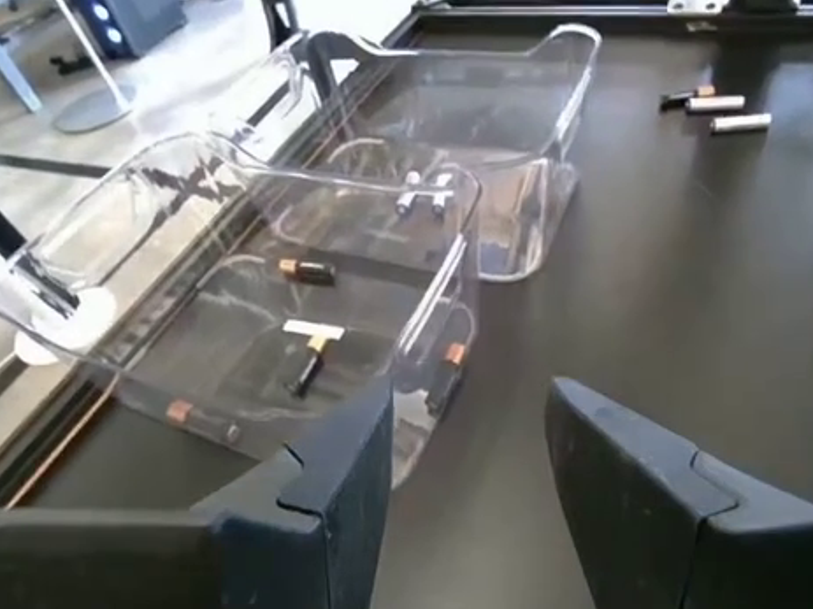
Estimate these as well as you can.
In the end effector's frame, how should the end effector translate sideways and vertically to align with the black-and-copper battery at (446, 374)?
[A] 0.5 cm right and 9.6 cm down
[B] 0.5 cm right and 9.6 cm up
[A]
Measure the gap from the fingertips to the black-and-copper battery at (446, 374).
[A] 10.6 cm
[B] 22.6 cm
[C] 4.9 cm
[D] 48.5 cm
[B]
